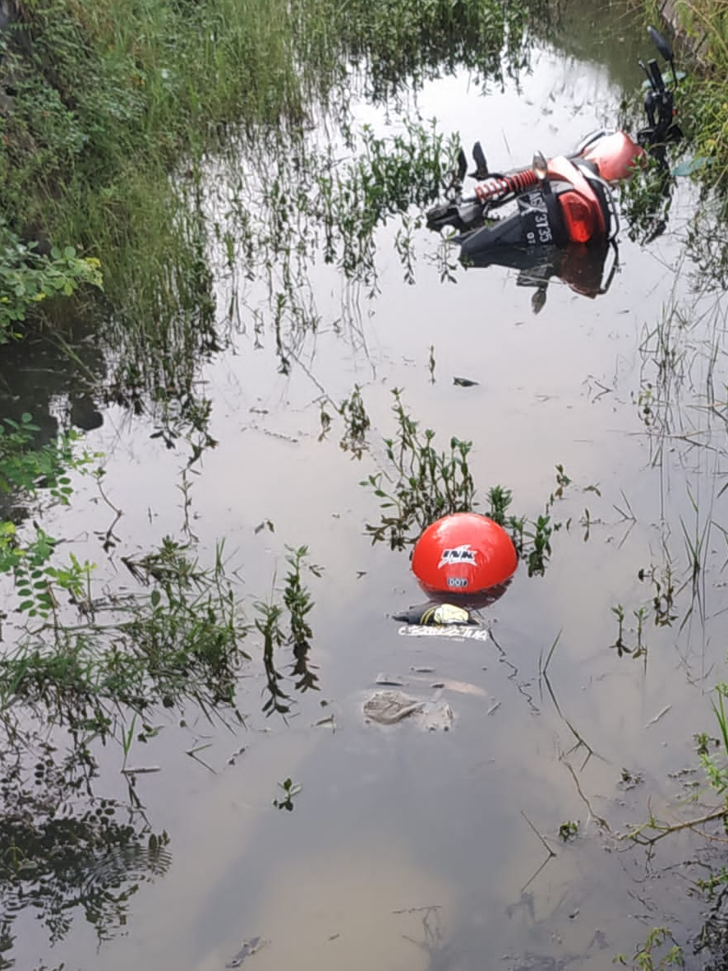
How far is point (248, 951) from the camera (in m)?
3.490
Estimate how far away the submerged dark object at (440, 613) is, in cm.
473.4
